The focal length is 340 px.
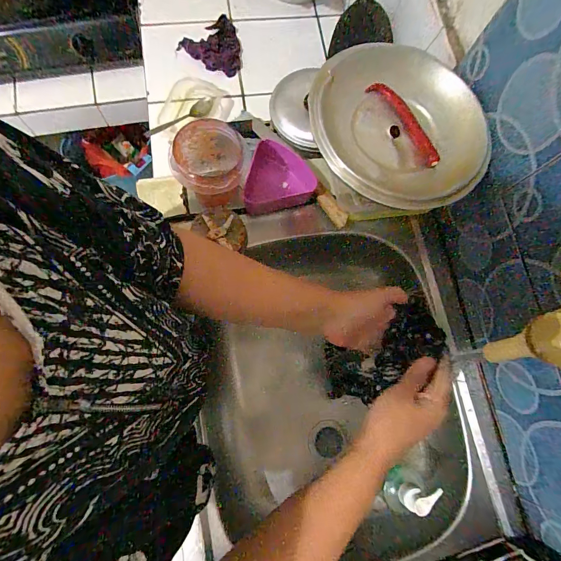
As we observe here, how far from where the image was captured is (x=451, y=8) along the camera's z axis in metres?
0.489

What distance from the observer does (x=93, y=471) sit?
20.0cm

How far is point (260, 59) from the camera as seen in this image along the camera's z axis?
32.88 inches

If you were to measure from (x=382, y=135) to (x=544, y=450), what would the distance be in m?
0.448

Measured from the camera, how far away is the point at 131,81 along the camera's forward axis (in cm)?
94.0

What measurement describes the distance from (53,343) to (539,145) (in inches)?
19.19

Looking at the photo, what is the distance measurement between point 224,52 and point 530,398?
0.846 m

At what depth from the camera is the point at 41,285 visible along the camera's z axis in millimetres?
190

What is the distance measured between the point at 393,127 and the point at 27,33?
0.982 metres

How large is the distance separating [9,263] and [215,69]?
2.386 ft

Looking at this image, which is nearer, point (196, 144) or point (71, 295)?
point (71, 295)

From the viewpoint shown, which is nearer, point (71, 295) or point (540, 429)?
point (71, 295)

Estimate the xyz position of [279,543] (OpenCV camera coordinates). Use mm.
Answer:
(-1, 222, 290)

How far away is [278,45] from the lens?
82.8 centimetres

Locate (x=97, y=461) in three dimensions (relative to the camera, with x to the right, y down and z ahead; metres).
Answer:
(-0.109, 0.108, 0.204)

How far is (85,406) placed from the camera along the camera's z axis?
211mm

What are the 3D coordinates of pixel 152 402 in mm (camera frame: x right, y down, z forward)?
(-98, 93, 261)

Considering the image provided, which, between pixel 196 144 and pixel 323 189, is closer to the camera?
pixel 196 144

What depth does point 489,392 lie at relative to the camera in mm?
507

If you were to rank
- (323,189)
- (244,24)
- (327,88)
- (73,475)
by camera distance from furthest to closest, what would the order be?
(244,24) > (323,189) > (327,88) > (73,475)

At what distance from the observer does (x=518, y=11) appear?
1.232 feet

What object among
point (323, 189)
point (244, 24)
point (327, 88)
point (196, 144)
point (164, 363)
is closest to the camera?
point (164, 363)

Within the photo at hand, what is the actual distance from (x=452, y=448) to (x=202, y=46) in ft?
3.027
